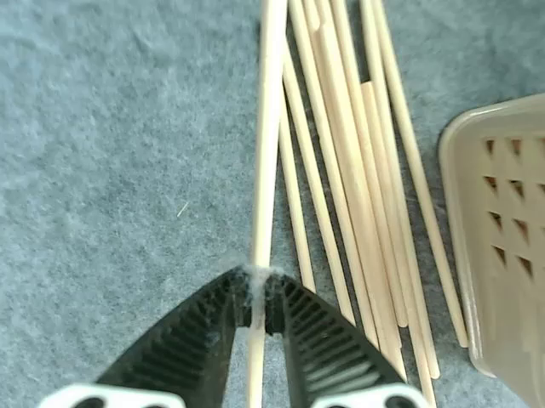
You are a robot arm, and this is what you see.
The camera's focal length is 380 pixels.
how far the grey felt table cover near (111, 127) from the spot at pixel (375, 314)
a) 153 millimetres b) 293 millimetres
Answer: a) 153 millimetres
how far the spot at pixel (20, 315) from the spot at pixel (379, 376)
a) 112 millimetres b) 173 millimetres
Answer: b) 173 millimetres
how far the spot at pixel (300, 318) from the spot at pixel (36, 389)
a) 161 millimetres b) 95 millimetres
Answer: a) 161 millimetres
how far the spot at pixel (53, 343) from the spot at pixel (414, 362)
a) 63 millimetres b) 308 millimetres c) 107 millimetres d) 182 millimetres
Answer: d) 182 millimetres
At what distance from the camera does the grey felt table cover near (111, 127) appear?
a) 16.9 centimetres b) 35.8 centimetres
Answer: a) 16.9 centimetres
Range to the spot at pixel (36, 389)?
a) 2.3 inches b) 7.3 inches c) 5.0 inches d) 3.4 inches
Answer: b) 7.3 inches
